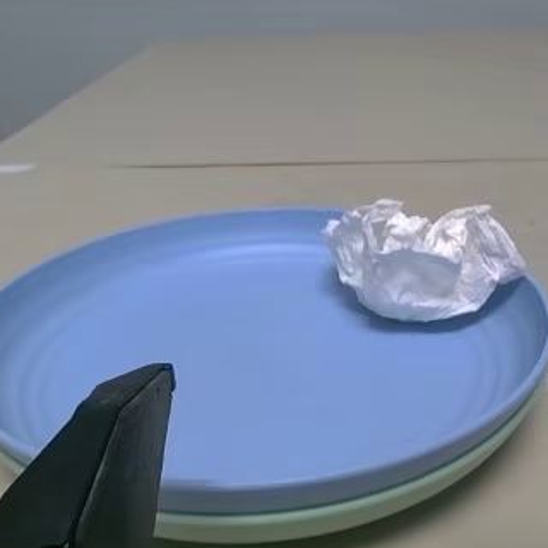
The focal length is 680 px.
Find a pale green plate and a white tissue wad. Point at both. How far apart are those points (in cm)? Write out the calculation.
Pale green plate: at (271, 526), depth ≈ 16.1 cm
White tissue wad: at (411, 268), depth ≈ 23.5 cm
Gap in the image plane ≈ 8.3 cm
Depth gap = 23.5 − 16.1 = 7.4 cm
Straight-line distance = √(gap in the image plane² + depth gap²) = √(8.3² + 7.4²) = 11.1 cm
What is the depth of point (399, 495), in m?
0.163
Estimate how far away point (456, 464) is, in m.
0.168
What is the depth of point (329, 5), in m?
1.095
